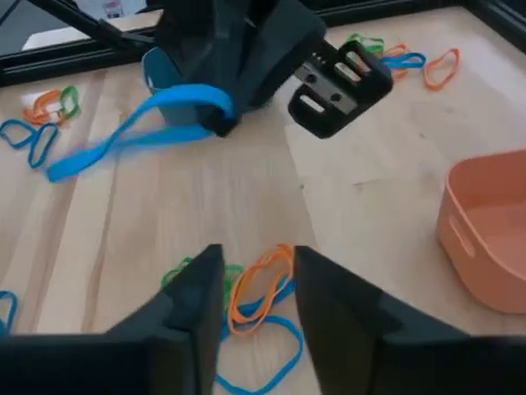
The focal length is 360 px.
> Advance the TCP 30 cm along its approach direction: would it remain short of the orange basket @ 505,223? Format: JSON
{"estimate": false}
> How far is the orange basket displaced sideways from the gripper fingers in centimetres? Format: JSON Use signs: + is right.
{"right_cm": 20.9}
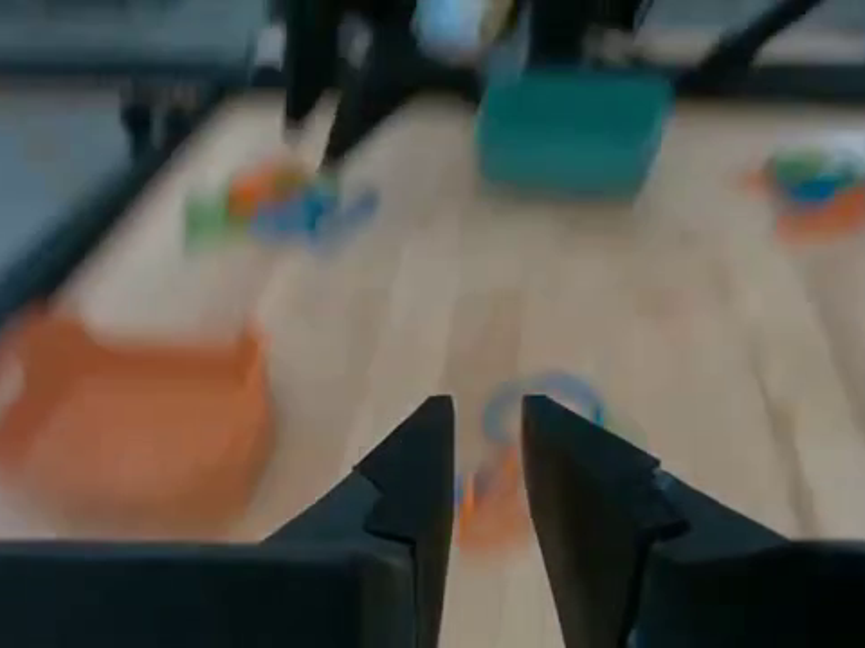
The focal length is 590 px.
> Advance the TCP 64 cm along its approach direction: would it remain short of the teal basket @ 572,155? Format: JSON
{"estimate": false}
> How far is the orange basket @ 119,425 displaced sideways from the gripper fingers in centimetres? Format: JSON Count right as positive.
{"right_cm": -19.8}
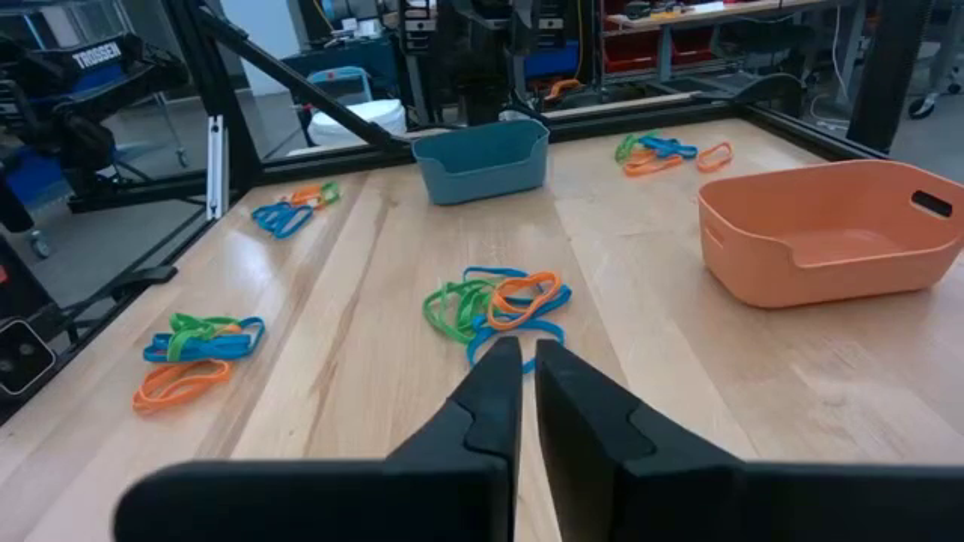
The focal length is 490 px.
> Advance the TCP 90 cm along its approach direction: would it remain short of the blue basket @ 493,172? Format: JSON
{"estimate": false}
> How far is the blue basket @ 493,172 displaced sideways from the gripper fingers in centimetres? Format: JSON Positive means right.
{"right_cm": -0.1}
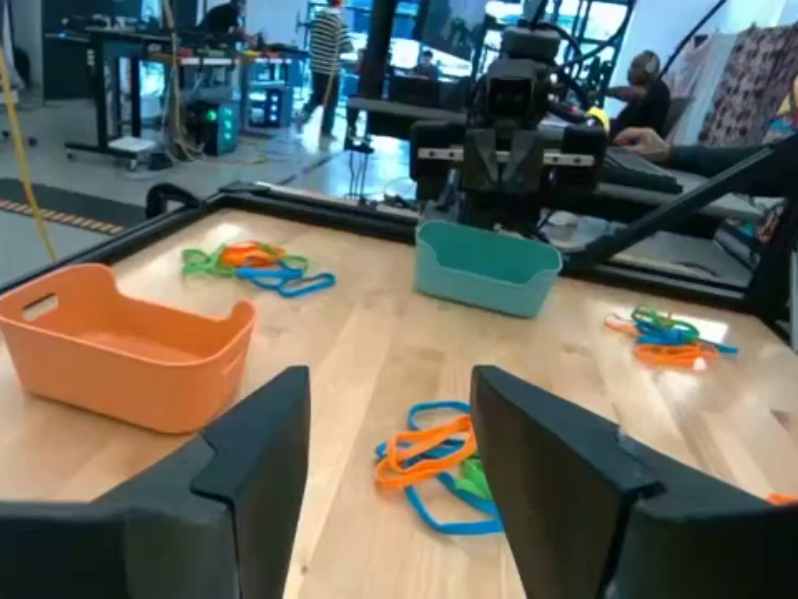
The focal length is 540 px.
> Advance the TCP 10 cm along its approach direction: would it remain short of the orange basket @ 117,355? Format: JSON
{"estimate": true}
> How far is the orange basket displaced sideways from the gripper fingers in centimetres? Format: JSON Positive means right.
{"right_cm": -13.8}
